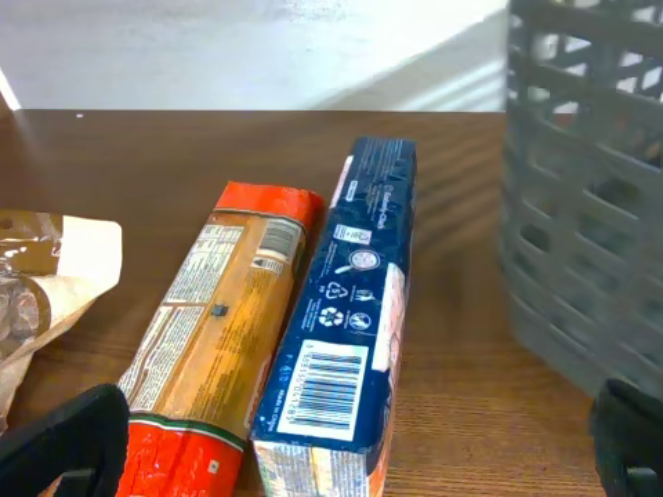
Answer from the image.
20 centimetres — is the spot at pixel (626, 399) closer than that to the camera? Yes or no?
yes
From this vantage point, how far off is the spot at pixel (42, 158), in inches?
21.8 inches
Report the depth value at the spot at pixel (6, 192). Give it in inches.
19.7 inches
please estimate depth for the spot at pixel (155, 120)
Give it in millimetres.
619 millimetres
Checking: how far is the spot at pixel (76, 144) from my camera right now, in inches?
22.8 inches
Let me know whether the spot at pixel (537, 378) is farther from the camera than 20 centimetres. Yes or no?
yes
